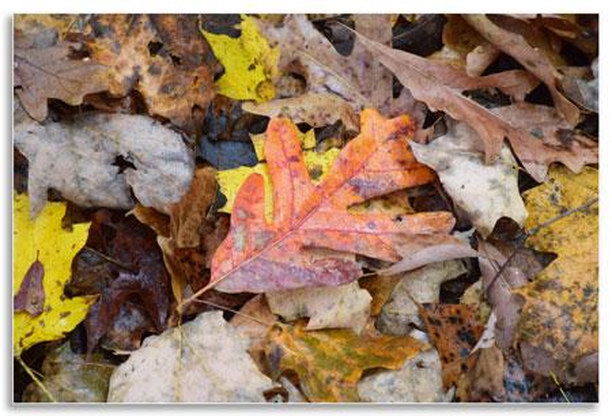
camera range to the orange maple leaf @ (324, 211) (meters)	0.686
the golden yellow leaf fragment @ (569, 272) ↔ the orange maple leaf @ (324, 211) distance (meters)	0.162
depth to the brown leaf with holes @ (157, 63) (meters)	0.704
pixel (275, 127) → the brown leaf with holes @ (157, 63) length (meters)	0.089
